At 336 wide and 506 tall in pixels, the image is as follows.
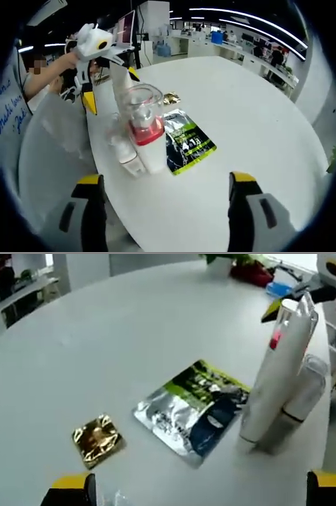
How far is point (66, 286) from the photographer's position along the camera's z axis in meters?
2.048

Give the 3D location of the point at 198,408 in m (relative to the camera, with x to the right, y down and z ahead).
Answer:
(0.042, 0.039, 0.253)

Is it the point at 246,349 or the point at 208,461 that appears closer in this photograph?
the point at 208,461

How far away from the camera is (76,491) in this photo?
0.074 metres

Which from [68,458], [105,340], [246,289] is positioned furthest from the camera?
[246,289]

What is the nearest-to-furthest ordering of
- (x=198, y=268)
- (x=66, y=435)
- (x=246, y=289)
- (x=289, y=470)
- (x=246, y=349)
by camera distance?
(x=289, y=470), (x=66, y=435), (x=246, y=349), (x=246, y=289), (x=198, y=268)

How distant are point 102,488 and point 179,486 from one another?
0.296 ft

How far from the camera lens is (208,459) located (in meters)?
0.199

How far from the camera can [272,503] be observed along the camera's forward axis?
149mm

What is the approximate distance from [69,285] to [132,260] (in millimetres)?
1144

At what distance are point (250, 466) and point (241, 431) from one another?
51 mm

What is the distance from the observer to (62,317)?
22.04 inches

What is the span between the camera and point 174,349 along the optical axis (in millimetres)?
363

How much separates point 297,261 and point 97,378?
2328 millimetres

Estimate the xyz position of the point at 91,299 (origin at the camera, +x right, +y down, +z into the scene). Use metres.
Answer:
(-0.322, -0.332, 0.668)

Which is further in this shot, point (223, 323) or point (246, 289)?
point (246, 289)

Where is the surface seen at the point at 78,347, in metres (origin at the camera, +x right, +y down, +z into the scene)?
(-0.210, -0.078, 0.393)

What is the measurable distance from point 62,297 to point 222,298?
782 mm

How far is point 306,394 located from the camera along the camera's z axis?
4.91 inches

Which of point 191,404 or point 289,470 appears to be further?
point 191,404

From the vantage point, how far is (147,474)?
192mm

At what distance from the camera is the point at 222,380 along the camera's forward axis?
293mm

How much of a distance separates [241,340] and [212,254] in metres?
0.667
